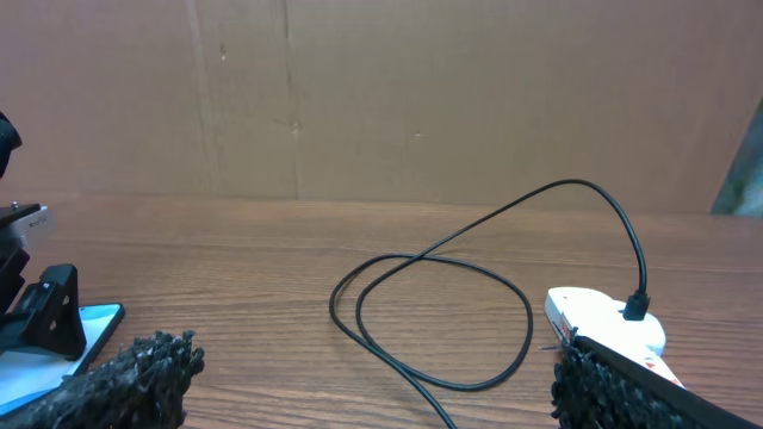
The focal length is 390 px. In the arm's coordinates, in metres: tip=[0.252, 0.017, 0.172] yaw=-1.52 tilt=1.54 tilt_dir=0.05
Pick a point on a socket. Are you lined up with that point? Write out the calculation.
Socket: at (596, 321)
Where the gripper would land, going straight down: below the image
Error right in the image ≈ 0.165 m
Error up in the image ≈ 0.158 m
Image right, in the arm's axes = (cos(yaw), sin(yaw)) = (cos(-1.52), sin(-1.52)) = (0.051, -0.999)
Image up, in the arm's axes = (-sin(yaw), cos(yaw)) = (0.999, 0.051)
Move = error right · image right + error up · image up = 0.165 · (0.051, -0.999) + 0.158 · (0.999, 0.051) = (0.166, -0.157) m
Goal = tip + move = (0.252, 0.017) + (0.166, -0.157) = (0.418, -0.140) m
Distance to move = √(0.166² + (-0.157)²) = 0.228 m
Lined up (within 0.02 m)? 0.228 ≥ 0.02, so no
